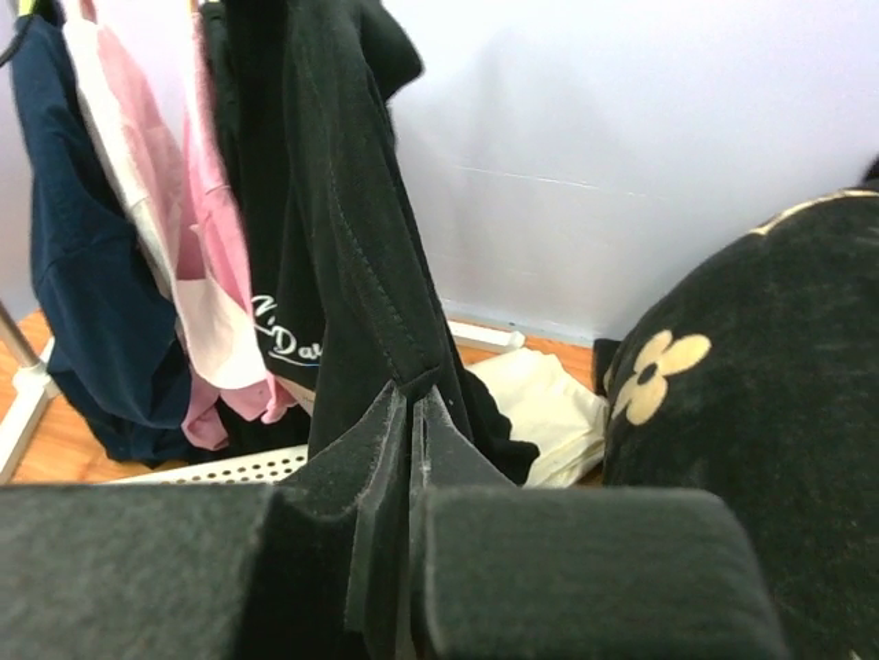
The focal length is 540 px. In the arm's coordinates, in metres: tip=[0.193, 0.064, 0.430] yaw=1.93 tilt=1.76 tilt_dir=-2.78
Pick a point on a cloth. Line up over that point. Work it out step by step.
Cloth: pixel (117, 365)
Going straight down, the gripper lands at: (412, 397)
Offset right in the picture ≈ -0.244 m
Offset up in the picture ≈ 0.204 m
Picture right, in the arm's axes = (cos(yaw), sin(yaw)) = (cos(1.93), sin(1.93)) = (-0.352, 0.936)
Picture up, in the arm's axes = (-sin(yaw), cos(yaw)) = (-0.936, -0.352)
Move = offset right × picture right + offset up × picture up = -0.244 × (-0.352, 0.936) + 0.204 × (-0.936, -0.352) = (-0.105, -0.300) m
Target = tip + move = (0.193, 0.064) + (-0.105, -0.300) = (0.088, -0.236) m
Length of the move = √((-0.105)² + (-0.300)²) = 0.318 m
Already lined up (within 0.02 m)? 0.318 ≥ 0.02, so no
